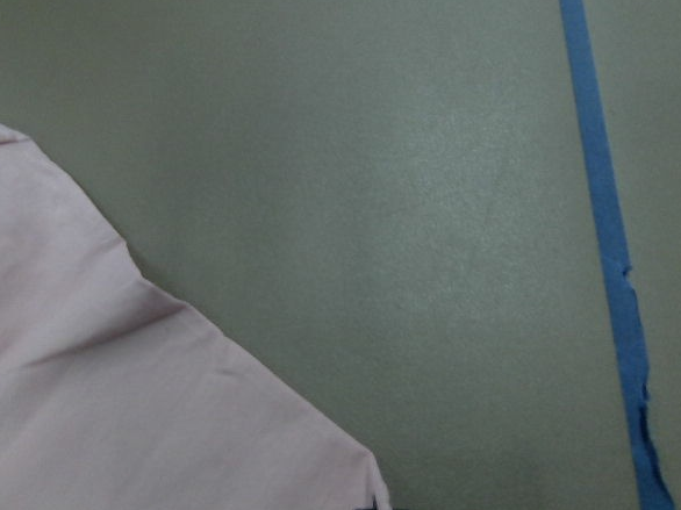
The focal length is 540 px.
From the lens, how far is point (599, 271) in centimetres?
19.5

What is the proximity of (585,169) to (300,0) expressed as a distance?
0.149 meters

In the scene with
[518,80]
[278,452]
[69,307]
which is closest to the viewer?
[278,452]

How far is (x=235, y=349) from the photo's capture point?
0.189 m

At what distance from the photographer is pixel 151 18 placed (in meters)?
0.252

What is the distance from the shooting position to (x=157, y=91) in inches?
9.26

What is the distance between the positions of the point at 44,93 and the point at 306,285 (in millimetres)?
150

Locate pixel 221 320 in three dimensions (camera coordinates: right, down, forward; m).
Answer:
(-0.043, 0.024, 0.194)

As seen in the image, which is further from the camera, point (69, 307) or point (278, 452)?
point (69, 307)

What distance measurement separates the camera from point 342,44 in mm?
241

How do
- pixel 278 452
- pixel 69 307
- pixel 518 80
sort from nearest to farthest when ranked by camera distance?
pixel 278 452
pixel 69 307
pixel 518 80

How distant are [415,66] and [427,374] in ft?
0.437

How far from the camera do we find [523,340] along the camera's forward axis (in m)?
0.187

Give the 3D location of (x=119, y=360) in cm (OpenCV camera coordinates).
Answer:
(-7.8, 3.7, 19.0)

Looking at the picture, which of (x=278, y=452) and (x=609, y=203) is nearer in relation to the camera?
(x=278, y=452)

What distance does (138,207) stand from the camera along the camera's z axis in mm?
213

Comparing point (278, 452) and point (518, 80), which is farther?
point (518, 80)

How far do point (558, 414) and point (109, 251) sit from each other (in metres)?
0.170

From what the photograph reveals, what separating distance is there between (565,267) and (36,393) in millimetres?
192

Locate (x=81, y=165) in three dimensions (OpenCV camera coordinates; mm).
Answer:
(-107, -37, 222)

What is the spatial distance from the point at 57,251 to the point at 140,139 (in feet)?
0.187

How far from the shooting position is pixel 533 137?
0.218m

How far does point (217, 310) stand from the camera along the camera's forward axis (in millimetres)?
195
